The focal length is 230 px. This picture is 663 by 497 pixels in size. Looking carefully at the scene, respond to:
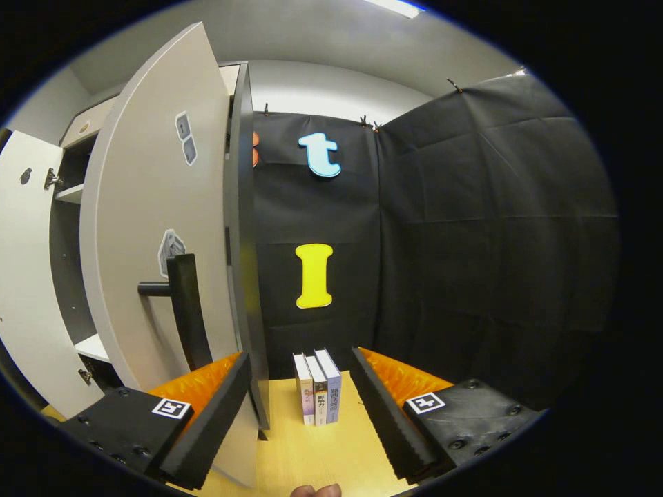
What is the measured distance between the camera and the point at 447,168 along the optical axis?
73.3 cm

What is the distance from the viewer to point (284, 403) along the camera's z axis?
23.32 inches

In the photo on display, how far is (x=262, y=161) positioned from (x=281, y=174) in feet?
0.375

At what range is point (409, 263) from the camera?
0.940 meters

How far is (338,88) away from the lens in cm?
111.3

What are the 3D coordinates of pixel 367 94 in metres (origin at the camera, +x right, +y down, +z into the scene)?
(0.321, -1.225, 1.199)

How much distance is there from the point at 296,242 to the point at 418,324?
2.241 feet

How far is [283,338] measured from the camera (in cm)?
92.3

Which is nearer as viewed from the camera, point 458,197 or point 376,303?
point 458,197

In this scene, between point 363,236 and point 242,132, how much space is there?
817 millimetres

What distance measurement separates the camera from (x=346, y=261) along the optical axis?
103.2 centimetres

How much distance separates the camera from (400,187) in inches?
38.12

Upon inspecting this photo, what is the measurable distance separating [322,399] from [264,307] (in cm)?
54.0

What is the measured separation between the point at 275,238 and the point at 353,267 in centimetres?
39.7

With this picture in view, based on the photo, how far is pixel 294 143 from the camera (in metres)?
0.945

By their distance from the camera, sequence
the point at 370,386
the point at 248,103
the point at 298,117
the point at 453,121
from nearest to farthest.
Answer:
the point at 370,386 → the point at 248,103 → the point at 453,121 → the point at 298,117

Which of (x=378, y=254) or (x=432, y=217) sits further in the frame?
(x=378, y=254)

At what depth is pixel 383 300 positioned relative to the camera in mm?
1070

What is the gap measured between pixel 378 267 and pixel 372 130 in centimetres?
87.5

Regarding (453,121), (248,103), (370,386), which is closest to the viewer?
(370,386)

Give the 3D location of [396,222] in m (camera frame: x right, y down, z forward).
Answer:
(0.309, -0.137, 1.002)

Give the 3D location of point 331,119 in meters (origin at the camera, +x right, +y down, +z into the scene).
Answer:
(0.032, -0.801, 1.029)

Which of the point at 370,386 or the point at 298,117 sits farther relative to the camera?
the point at 298,117
